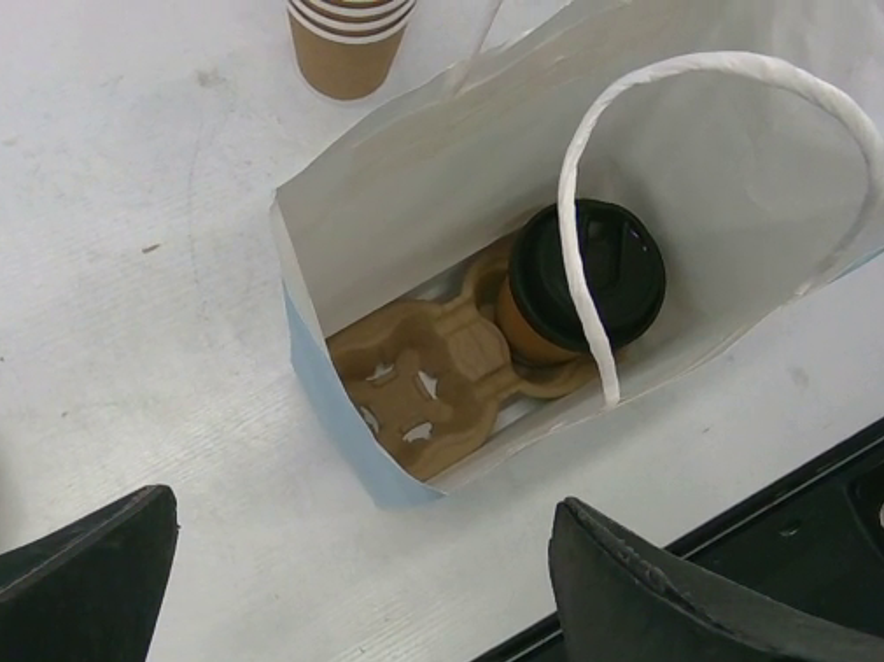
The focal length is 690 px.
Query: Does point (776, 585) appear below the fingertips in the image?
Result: Yes.
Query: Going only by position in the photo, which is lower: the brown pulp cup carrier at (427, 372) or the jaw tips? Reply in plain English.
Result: In the photo, the jaw tips appear lower than the brown pulp cup carrier at (427, 372).
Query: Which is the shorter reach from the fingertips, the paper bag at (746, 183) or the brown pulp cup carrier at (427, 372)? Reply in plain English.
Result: The paper bag.
